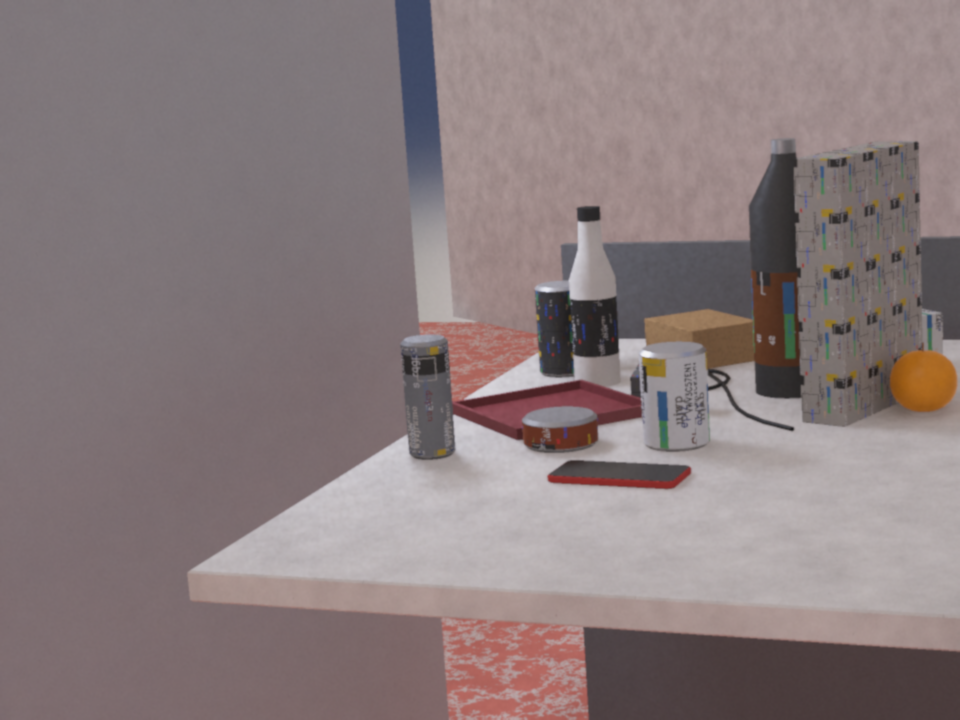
sensor-to-surface at (x=494, y=397) distance ... 7 feet.
depth at the bottle located at (x=594, y=305) ... 7 feet.
the box located at (x=708, y=331) depth estimate ... 8 feet.
measured depth of the can located at (x=554, y=329) ... 8 feet.
the surface at (x=686, y=333) distance from viewpoint ... 8 feet.
deeper object, the surface at (x=325, y=129) vs the surface at (x=671, y=356) ... The surface at (x=325, y=129).
the surface at (x=193, y=61) distance from lens ... 7 feet.
